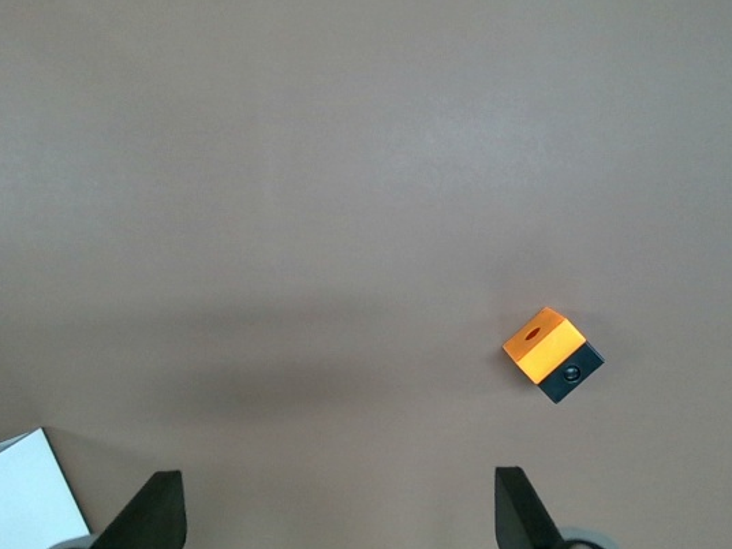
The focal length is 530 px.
Query: How far is the orange cube at [552, 353] from where the picture was taken?
a: 547 mm
b: 1622 mm
c: 942 mm
d: 2792 mm
Result: a: 547 mm
Query: How far back from the lens is the spot at [421, 426]?
a: 211 mm
b: 121 mm
c: 641 mm
d: 368 mm
Result: c: 641 mm
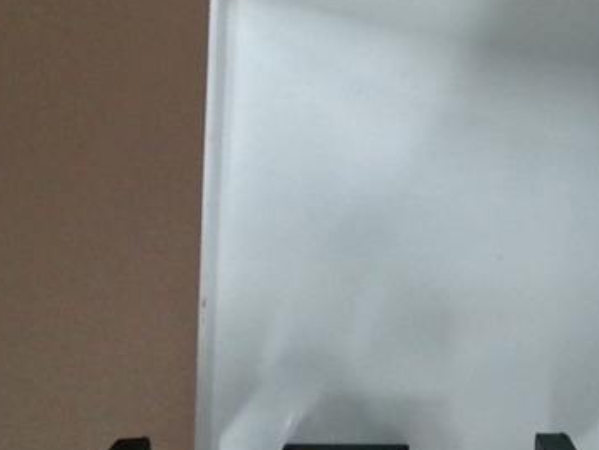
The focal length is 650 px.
Query: How far is the spot at [78, 281] from where the picture was taken?
a: 389 mm
b: 216 mm
Result: a: 389 mm
Query: How far back from the lens is the spot at [385, 237]?
a: 316 mm
b: 493 mm
c: 129 mm
d: 202 mm
Result: d: 202 mm
